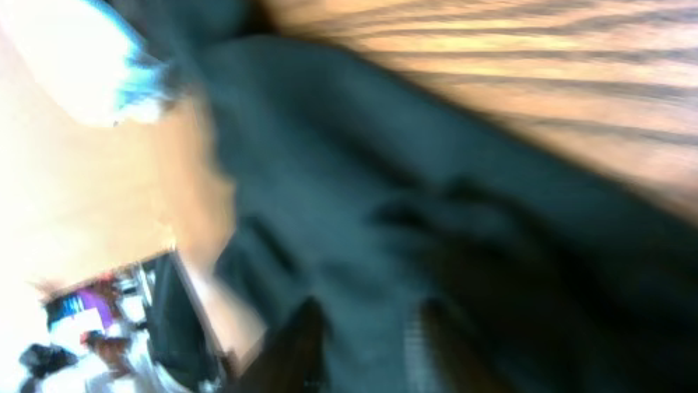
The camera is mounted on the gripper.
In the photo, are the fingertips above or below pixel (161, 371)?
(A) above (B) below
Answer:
A
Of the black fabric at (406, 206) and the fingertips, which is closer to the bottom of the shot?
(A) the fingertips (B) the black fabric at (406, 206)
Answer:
A
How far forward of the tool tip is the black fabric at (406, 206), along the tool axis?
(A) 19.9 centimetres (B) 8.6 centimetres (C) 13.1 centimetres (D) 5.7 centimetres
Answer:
D
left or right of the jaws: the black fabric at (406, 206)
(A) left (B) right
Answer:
B
